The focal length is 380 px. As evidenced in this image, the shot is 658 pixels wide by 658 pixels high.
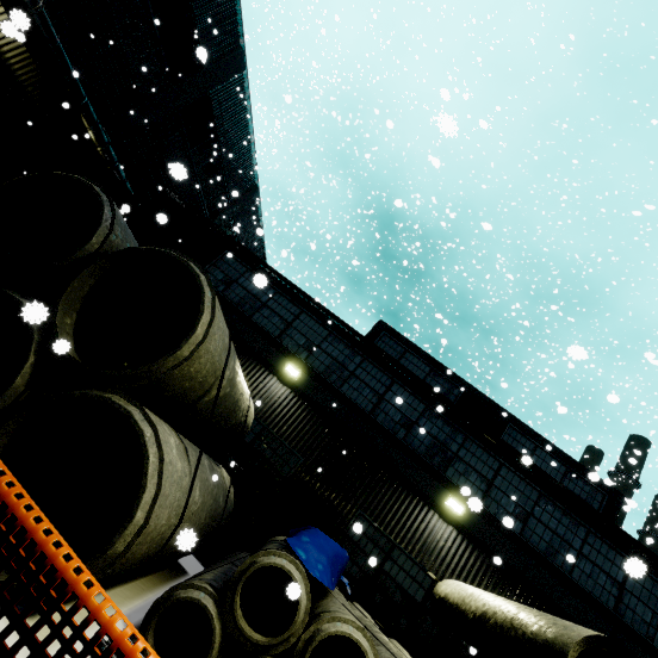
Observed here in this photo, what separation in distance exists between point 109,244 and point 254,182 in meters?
20.5

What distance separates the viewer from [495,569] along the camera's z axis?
1023 cm

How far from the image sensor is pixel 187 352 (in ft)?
15.1

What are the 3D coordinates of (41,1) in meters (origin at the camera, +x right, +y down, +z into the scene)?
(-7.67, -8.70, 9.68)

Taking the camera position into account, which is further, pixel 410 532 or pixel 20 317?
pixel 410 532

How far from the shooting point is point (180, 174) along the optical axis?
3750 mm

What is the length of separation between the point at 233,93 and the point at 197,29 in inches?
138

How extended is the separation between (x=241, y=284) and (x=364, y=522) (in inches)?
337

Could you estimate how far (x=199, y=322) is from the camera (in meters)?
4.70

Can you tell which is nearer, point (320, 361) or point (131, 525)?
point (131, 525)

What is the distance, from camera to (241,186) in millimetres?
23228

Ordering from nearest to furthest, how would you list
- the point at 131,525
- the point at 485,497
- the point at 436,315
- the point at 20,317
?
the point at 131,525, the point at 20,317, the point at 436,315, the point at 485,497

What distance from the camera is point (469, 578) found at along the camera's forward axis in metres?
10.1

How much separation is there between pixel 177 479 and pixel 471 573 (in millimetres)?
9058

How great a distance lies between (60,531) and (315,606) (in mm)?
3697

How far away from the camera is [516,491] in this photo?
11.3 m

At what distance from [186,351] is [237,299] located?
8.90 m

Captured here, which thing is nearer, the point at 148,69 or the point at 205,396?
the point at 205,396

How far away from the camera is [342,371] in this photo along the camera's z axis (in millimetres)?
12430

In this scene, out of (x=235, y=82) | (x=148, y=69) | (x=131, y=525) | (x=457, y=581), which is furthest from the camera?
(x=235, y=82)

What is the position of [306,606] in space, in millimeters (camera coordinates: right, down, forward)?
(-288, 3456, 4822)

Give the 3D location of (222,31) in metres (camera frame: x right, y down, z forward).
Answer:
(-4.58, -12.70, 15.87)

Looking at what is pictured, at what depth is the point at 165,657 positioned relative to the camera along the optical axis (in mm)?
4737
